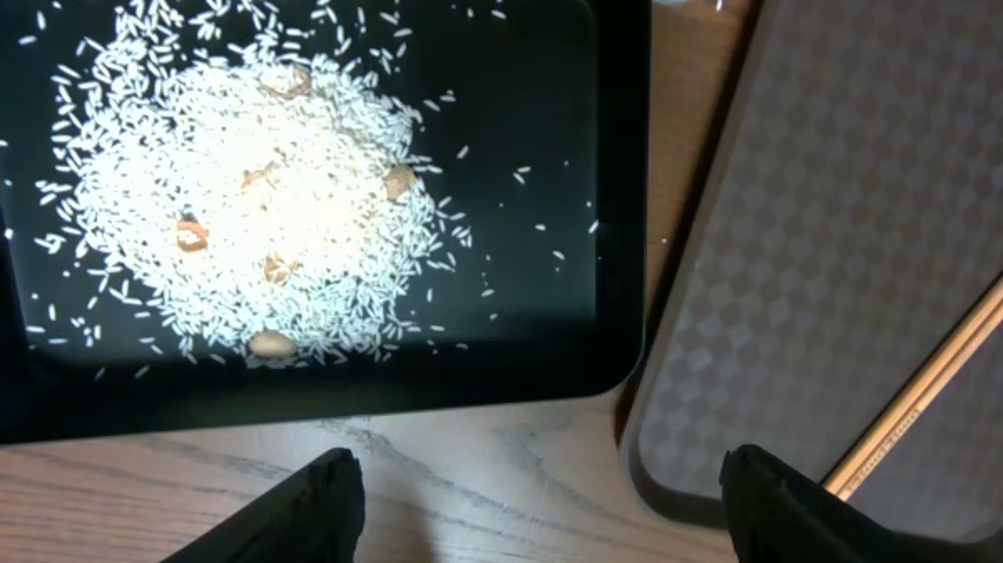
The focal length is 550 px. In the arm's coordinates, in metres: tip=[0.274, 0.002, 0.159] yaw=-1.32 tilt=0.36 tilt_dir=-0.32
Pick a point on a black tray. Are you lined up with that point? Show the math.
Black tray: pixel (544, 71)
Spot straight below the gripper: (466, 301)
Gap right in the image ≈ 0.035 m
Gap up in the image ≈ 0.106 m
Image right, in the arm's axes = (cos(yaw), sin(yaw)) = (cos(-1.32), sin(-1.32)) = (0.248, -0.969)
Image up, in the arm's axes = (-sin(yaw), cos(yaw)) = (0.969, 0.248)
Move = gap right * image right + gap up * image up = 0.035 * (0.248, -0.969) + 0.106 * (0.969, 0.248) = (0.111, -0.008) m
Goal = tip + move = (0.274, 0.002) + (0.111, -0.008) = (0.385, -0.006) m
Distance to move = sqrt(0.111^2 + (-0.008)^2) = 0.111 m
Lined up (within 0.02 m)? 0.111 >= 0.02, so no
